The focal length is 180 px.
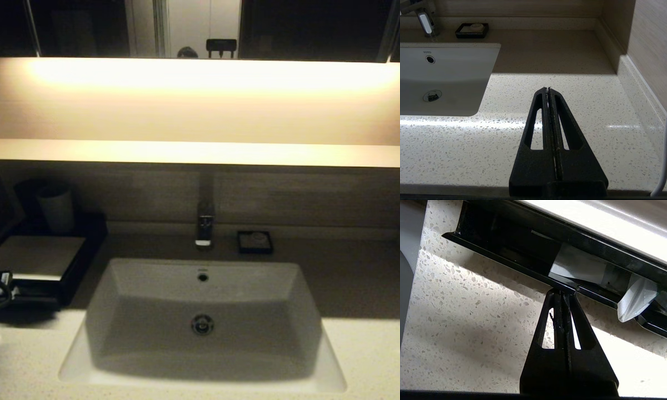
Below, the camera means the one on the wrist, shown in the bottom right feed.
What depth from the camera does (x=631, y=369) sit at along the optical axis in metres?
0.171

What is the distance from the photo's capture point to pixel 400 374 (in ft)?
0.753

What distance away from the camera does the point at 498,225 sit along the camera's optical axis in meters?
0.144

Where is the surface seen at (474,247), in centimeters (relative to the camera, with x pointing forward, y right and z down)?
(12.8, -4.0, -3.6)

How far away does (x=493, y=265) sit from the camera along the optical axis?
170mm

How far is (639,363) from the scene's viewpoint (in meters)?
0.167

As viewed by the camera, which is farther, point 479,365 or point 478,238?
point 479,365

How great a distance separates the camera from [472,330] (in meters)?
0.193

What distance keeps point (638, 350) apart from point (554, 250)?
0.391 feet

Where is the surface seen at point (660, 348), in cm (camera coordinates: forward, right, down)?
(15.8, 11.4, 4.4)

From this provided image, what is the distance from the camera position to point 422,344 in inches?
8.27

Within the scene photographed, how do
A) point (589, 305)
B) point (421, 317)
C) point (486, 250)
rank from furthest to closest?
point (421, 317)
point (589, 305)
point (486, 250)

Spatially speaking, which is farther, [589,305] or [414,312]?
[414,312]

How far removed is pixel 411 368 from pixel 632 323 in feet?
0.808

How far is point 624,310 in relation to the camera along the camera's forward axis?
4.55 inches

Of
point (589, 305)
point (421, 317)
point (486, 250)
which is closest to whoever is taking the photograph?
point (486, 250)

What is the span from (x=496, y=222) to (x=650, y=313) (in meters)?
0.131

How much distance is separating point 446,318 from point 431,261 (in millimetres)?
58

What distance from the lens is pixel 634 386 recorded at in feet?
0.578

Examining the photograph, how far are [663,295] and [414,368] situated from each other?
0.261 metres

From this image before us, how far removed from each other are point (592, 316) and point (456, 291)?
0.430ft

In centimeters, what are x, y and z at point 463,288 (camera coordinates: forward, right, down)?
(18.1, -6.7, -1.1)
